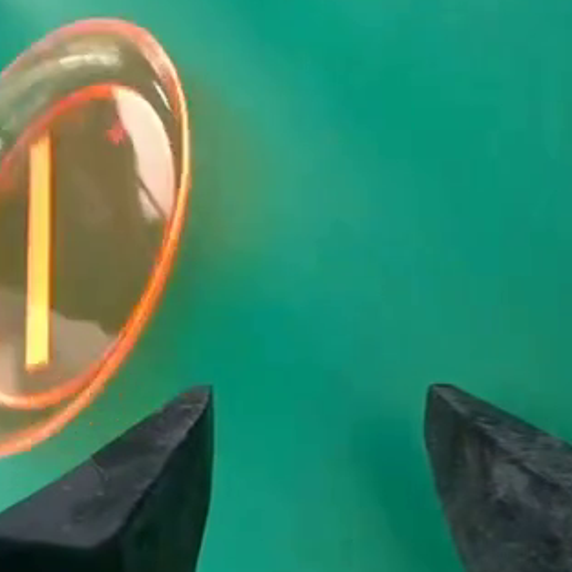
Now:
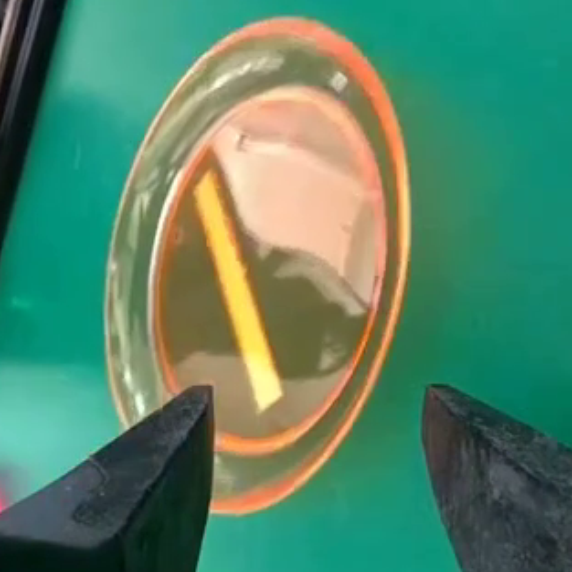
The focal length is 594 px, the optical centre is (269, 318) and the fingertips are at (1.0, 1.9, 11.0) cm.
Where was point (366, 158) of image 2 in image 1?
[167, 159]
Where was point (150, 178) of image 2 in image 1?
out of view
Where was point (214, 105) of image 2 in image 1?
[55, 84]
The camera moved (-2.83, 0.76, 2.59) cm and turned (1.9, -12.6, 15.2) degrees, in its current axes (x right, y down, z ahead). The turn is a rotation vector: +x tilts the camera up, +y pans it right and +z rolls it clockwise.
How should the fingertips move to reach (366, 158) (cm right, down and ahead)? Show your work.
In image 1: (167, 159)
Lens distortion: small
Without the rotation = (167, 159) rotated by (-1.9, 12.6, -15.2) degrees = (263, 197)
Disparity in x = 263 − 366 = -103 px
Pixels from centre = 263 − 269 = -6 px
Depth = (focal length × move right − pixels from centre × move ahead) / disparity = (594 × (-2.83) − (-6) × 2.59) / (-103) = (-1681.02 − (-15.54)) / (-103) = -1665.48 / (-103) = 16.2 cm
Right of the camera = (x − centre x) × depth / focal length = (366 − 269) × 16.2 / 594 = 2.6 cm
Down from the camera = (y − centre y) × depth / focal length = (158 − 318) × 16.2 / 594 = -4.4 cm
From the fingertips = (right, down, depth) − fingertips = (2.6, -4.4, 16.2) − (1.0, 1.9, 11.0) = (1.6, -6.3, 5.2) cm
Between the fingers? no
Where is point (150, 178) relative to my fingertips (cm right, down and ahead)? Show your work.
In image 1: out of view, so can't triangulate
Depth by eye ≈ 26.1 cm
Right of the camera = (x − centre x) × depth / focal length = (150 − 269) × 26.1 / 594 = -5.2 cm
Down from the camera = (y − centre y) × depth / focal length = (178 − 318) × 26.1 / 594 = -6.2 cm
From the fingertips = (right, down, depth) − fingertips = (-5.2, -6.2, 26.1) − (1.0, 1.9, 11.0) = (-6.2, -8.1, 15.1) cm
Between the fingers? no
